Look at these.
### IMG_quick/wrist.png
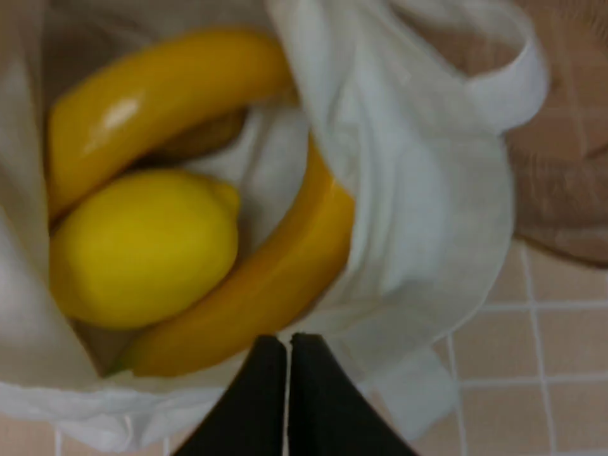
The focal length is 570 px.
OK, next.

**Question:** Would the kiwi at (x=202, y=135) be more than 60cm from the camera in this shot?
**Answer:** no

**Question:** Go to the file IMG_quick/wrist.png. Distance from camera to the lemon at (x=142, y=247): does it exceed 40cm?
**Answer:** no

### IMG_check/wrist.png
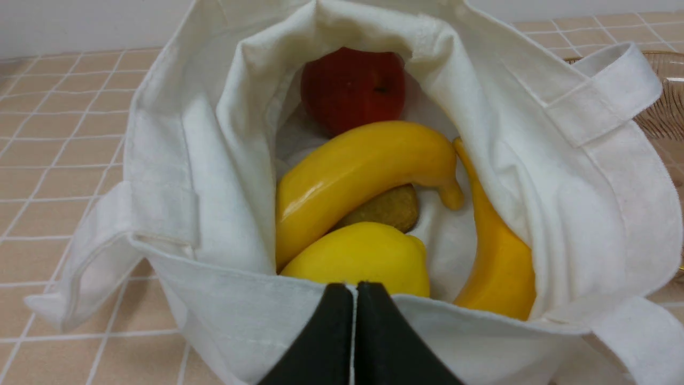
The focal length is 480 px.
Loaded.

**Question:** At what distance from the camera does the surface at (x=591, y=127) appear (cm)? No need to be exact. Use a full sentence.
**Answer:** In this image, the depth of the surface at (x=591, y=127) is roughly 23cm.

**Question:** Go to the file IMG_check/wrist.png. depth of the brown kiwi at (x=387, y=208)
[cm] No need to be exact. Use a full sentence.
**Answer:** The brown kiwi at (x=387, y=208) lies at roughly 29cm from the camera.

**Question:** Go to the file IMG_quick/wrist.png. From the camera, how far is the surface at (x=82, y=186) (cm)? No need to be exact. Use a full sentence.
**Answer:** The z-distance from the camera to the surface at (x=82, y=186) is 22cm.

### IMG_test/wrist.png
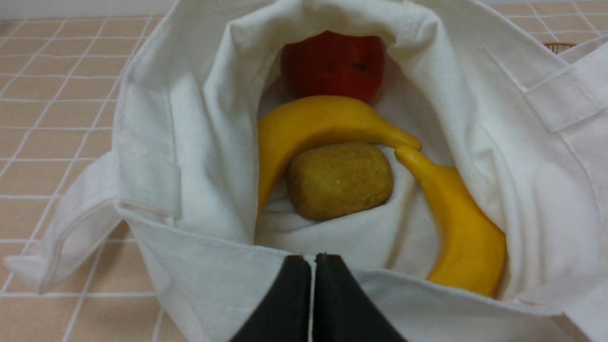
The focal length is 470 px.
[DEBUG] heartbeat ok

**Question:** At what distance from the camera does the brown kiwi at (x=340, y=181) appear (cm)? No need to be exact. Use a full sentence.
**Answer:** From the look of it, the brown kiwi at (x=340, y=181) is 29cm from the camera.

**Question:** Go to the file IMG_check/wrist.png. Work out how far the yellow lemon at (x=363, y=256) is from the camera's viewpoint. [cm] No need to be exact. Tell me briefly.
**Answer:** The yellow lemon at (x=363, y=256) is at a depth of 22cm.

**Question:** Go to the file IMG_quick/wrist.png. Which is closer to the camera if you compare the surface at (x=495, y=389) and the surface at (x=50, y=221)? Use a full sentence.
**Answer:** Of the surface at (x=50, y=221) and the surface at (x=495, y=389), the one nearer the lens is the surface at (x=50, y=221).

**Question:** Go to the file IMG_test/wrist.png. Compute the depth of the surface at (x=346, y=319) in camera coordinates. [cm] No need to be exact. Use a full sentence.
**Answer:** The estimated depth of the surface at (x=346, y=319) from the camera is 8cm.

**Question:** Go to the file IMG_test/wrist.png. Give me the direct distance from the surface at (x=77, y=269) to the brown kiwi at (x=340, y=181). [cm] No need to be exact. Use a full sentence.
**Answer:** The Euclidean distance from the surface at (x=77, y=269) to the brown kiwi at (x=340, y=181) measures 19cm.

